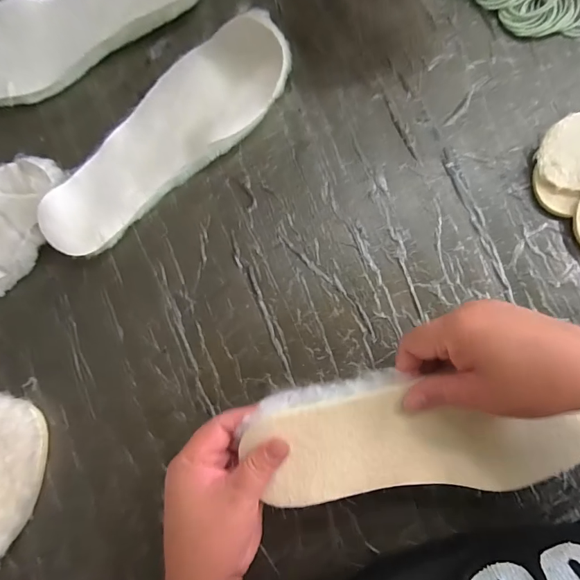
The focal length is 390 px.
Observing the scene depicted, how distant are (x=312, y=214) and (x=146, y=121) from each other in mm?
176

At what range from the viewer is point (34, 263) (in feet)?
1.274

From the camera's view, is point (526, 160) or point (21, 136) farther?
point (21, 136)

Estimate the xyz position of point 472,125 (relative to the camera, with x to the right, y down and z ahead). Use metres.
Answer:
(0.165, -0.143, 0.364)

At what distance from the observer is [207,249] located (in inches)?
14.95

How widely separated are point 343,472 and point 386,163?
0.270m

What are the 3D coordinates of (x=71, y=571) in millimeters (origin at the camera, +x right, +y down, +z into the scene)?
(-195, 252, 326)

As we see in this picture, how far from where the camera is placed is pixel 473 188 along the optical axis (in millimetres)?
351

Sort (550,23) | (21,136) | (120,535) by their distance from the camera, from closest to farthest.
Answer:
(120,535), (550,23), (21,136)

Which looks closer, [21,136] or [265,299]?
[265,299]

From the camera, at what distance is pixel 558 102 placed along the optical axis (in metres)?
0.354

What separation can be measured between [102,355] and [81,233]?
11.1 cm

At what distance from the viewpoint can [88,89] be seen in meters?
0.425

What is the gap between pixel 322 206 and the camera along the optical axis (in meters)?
0.371

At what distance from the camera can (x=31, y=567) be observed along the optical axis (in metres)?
0.334

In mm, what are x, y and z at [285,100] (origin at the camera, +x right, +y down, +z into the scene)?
(-2, -173, 397)

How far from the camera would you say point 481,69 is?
37.2 cm

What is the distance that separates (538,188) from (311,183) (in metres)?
0.195

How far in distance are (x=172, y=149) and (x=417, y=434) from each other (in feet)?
1.089

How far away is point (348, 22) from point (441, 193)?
0.603 feet

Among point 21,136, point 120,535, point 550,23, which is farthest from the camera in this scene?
point 21,136

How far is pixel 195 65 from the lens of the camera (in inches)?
15.52
